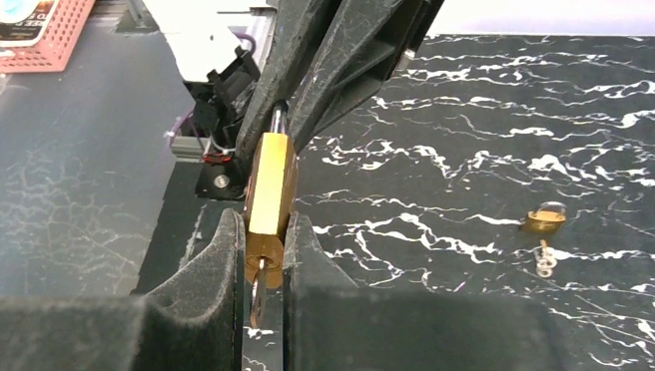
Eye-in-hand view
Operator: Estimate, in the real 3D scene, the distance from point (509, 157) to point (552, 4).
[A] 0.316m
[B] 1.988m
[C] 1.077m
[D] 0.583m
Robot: A
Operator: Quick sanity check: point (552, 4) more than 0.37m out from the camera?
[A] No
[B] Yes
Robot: B
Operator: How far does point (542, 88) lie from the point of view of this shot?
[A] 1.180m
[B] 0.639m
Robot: B
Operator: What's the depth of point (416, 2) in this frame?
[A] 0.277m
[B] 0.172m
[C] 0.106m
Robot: B
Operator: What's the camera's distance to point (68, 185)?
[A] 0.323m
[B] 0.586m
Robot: B
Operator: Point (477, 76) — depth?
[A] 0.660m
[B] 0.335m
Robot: A
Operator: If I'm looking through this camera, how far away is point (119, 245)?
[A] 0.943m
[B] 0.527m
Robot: B
